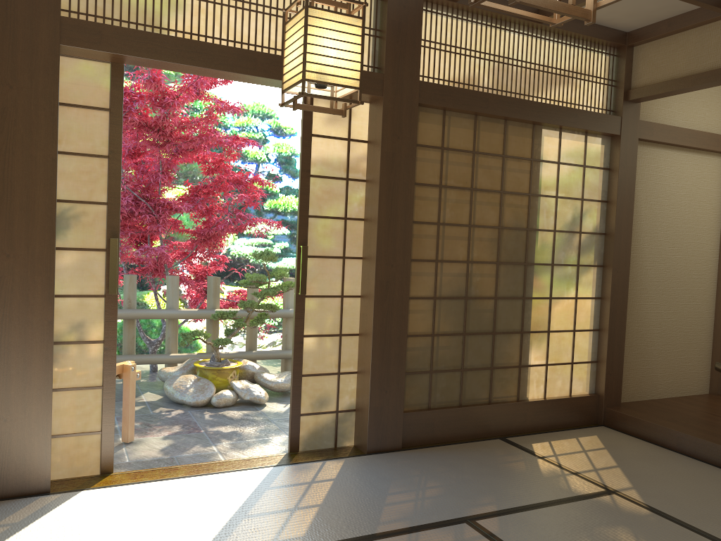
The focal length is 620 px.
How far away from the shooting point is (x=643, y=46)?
4650 millimetres

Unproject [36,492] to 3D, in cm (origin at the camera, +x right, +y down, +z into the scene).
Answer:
(-162, 111, 312)

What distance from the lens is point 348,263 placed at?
4.02m

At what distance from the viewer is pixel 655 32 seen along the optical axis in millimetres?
4483

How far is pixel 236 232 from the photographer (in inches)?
269

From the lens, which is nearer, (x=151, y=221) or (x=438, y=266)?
(x=438, y=266)

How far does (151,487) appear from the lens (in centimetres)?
326

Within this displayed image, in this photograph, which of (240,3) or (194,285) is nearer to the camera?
(240,3)

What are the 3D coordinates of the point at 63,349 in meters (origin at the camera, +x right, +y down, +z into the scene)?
(-1.58, 0.42, 3.32)

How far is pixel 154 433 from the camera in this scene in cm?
447

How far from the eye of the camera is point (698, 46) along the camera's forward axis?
426cm

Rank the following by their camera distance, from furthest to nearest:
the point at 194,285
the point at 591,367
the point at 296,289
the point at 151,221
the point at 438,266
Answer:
the point at 194,285, the point at 151,221, the point at 591,367, the point at 438,266, the point at 296,289

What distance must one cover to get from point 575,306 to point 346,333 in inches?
73.7

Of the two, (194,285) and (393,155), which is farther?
(194,285)

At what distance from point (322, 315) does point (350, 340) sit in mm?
263

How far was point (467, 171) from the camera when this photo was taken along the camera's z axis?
4248 mm

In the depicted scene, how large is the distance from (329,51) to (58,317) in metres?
2.14

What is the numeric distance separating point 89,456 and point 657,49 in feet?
15.2

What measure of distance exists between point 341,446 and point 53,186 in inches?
91.2

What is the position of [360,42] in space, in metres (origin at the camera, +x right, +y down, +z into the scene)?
(0.00, -0.79, 2.17)

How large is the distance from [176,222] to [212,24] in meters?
3.70

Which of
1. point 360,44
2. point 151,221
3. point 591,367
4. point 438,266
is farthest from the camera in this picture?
point 151,221

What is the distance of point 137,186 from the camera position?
640cm
